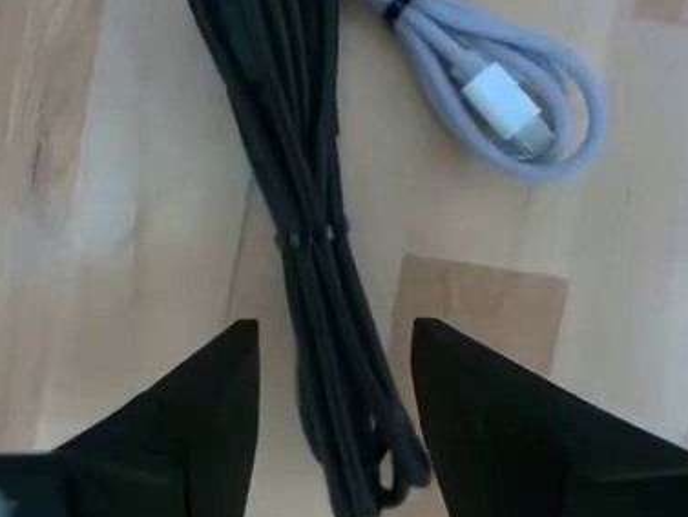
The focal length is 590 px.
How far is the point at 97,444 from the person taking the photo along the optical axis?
0.061 m

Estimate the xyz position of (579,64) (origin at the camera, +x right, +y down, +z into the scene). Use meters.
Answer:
(0.058, -0.048, 0.152)

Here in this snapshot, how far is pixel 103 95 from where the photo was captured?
5.69 inches

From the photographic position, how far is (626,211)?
171 millimetres

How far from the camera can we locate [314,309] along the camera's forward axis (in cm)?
13.5

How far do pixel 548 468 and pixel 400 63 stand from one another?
0.389 ft

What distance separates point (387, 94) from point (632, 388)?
0.107 m

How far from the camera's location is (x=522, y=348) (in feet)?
0.550

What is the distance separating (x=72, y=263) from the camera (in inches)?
5.73

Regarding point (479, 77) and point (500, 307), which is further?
point (500, 307)

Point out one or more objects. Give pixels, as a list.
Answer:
- smaller coiled pale-grey cable [488,73]

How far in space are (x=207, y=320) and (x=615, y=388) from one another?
11.5 cm

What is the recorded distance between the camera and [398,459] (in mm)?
137

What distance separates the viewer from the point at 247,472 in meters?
0.092

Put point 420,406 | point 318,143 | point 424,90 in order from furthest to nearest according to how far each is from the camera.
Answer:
point 424,90 > point 318,143 > point 420,406

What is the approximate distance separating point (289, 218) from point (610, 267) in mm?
93

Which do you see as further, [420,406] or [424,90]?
[424,90]

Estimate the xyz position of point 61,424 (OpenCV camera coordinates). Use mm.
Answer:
(-73, 43, 147)
